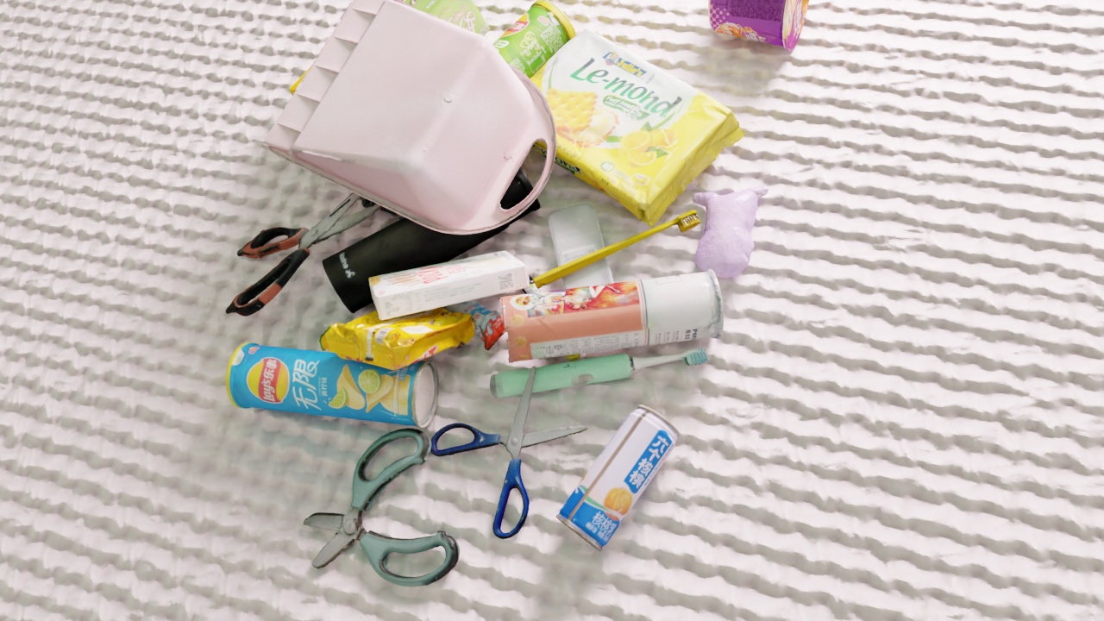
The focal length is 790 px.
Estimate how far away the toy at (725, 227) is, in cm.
84.4
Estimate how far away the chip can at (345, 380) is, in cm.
82.9
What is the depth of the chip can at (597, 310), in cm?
79.7
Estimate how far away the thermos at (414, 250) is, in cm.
89.4
